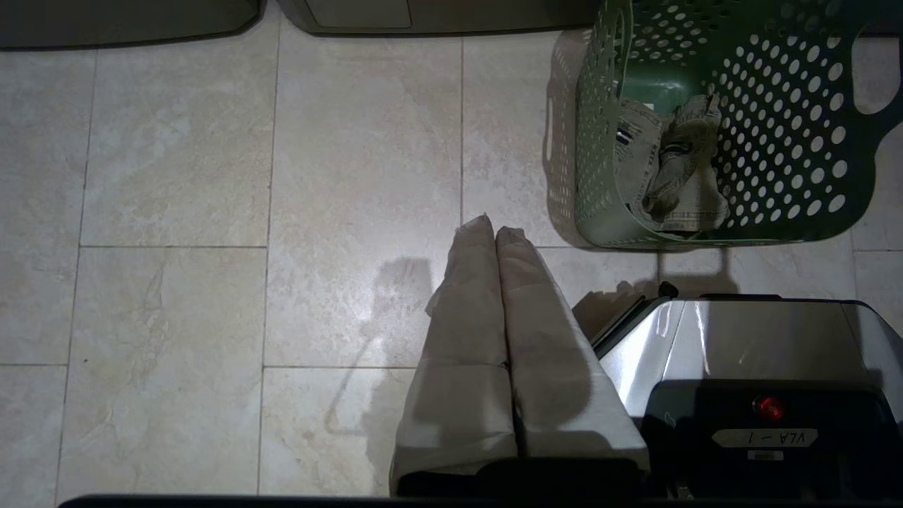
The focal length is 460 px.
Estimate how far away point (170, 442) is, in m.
0.81
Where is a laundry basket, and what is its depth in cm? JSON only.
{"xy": [760, 51], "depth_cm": 64.7}
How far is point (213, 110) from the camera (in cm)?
84.6
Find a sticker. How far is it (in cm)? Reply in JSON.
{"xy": [735, 438], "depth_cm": 53.4}
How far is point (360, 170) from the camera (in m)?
0.83
